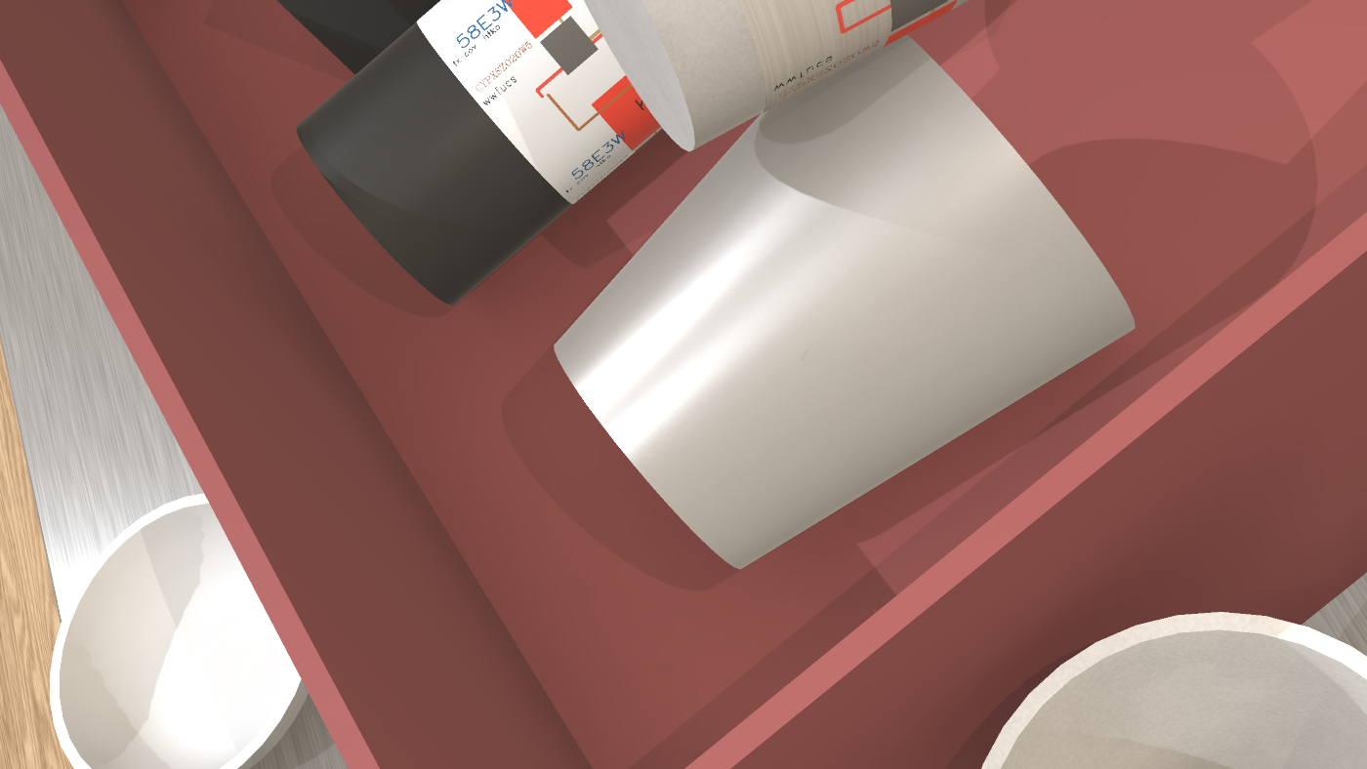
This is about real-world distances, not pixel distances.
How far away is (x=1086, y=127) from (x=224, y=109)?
0.26 m

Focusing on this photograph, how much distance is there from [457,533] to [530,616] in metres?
0.03

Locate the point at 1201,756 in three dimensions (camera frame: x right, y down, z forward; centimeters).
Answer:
(9.4, 6.8, 35.7)

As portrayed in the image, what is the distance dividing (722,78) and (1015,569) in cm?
10.1

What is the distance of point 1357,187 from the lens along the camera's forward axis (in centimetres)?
42.6

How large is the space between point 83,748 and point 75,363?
13.2 centimetres

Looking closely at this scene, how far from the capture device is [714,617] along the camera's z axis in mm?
449

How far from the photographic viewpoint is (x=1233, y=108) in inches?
17.55

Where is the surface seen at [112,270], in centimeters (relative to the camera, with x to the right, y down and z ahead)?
(-11.8, -2.3, 40.5)

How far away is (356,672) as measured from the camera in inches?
14.02

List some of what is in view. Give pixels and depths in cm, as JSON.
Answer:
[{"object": "bowl", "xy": [170, 654], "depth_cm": 50.9}]

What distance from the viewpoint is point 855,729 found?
31.9cm

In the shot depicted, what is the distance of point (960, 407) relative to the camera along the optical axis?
39.4 centimetres

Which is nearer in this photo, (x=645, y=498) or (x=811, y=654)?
(x=811, y=654)

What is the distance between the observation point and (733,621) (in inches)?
17.60

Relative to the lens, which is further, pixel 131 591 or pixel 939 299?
pixel 131 591

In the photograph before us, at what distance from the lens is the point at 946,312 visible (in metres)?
0.38
